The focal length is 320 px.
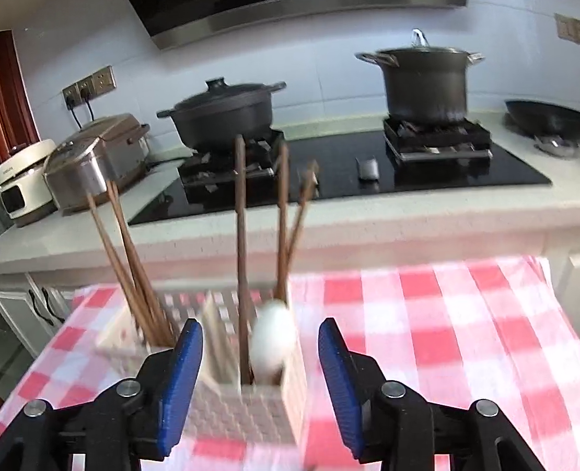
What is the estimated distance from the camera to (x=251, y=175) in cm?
64.4

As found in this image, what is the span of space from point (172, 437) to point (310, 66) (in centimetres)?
96.6

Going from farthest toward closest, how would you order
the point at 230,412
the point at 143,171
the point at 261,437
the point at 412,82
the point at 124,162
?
1. the point at 143,171
2. the point at 124,162
3. the point at 412,82
4. the point at 261,437
5. the point at 230,412

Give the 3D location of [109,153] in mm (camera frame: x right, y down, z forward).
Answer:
(-465, -220, 729)

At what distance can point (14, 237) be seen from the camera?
0.740 m

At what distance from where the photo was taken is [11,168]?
0.704 metres

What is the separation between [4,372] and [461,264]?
225.3 cm

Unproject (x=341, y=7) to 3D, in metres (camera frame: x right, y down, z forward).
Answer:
(0.151, -0.600, 0.685)

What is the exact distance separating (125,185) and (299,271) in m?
0.591

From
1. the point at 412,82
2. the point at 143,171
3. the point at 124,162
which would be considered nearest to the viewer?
the point at 412,82

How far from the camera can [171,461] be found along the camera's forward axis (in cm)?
24.6

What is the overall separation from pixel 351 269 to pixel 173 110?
19.31 inches

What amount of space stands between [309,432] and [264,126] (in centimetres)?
58.5

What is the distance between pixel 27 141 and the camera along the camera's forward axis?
97.8 centimetres

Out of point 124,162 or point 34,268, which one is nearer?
point 34,268

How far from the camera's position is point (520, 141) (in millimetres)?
640

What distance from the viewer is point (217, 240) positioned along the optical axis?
46.5 cm

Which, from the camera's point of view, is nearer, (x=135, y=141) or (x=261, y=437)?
(x=261, y=437)

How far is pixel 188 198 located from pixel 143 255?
162mm

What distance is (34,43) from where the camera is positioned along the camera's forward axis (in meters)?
0.814

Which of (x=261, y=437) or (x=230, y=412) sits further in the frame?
(x=261, y=437)

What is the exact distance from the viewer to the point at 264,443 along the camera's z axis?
0.831ft

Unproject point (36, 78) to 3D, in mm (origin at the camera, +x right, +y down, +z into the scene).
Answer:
(-1008, -670, 895)
